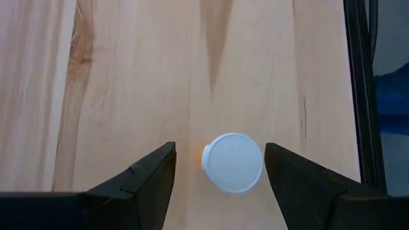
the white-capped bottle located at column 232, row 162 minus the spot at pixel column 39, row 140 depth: -43 mm
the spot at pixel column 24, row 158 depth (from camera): 130 mm
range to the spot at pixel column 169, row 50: 158 mm
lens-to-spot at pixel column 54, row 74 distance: 142 mm
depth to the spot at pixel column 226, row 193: 148 mm
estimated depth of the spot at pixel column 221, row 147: 91 mm
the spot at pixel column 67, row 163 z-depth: 134 mm
